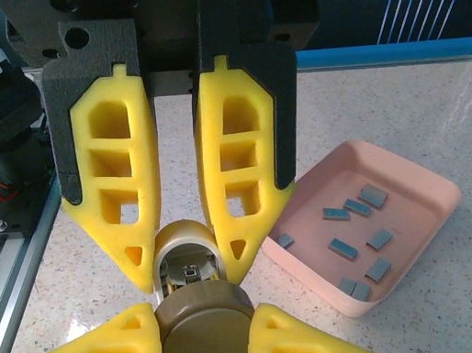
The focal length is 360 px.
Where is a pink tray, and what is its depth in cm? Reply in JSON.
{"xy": [423, 199], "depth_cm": 38.2}
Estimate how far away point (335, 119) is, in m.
0.512
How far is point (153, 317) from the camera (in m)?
0.083
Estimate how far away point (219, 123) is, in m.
0.097
